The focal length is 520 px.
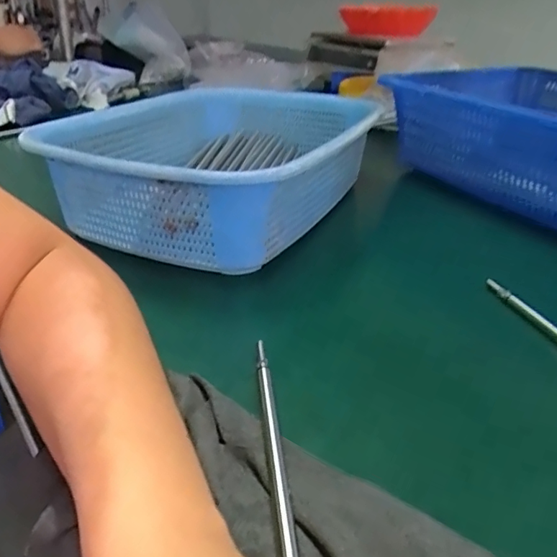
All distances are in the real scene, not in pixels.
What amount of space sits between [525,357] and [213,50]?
817 mm

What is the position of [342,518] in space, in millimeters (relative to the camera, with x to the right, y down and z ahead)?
(26, 96, 209)

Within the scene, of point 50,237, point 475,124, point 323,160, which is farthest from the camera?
point 475,124

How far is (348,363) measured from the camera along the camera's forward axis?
73.7 centimetres

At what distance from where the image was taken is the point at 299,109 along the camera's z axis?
582 millimetres

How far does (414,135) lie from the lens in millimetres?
575

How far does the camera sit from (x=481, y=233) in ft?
1.874

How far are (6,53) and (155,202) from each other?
2.940ft

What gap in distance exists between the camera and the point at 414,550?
192 mm

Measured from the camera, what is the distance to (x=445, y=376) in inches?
25.59

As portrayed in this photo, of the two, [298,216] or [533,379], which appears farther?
[533,379]

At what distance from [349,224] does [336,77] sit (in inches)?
12.08

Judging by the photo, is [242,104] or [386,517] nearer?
[386,517]

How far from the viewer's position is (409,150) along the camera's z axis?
1.978 feet

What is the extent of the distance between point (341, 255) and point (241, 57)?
524 mm

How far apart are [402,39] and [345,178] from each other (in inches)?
14.10

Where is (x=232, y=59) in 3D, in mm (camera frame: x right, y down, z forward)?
(-89, -425, 1015)

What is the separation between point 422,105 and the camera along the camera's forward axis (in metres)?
0.516

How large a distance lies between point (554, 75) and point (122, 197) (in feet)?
1.662

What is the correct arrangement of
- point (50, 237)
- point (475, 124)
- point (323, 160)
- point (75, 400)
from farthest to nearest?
point (475, 124) > point (323, 160) > point (50, 237) > point (75, 400)

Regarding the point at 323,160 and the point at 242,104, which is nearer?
the point at 323,160

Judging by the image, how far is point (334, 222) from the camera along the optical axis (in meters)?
0.677

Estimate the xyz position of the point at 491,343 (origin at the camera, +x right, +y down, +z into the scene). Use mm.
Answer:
(242, 74, 595)
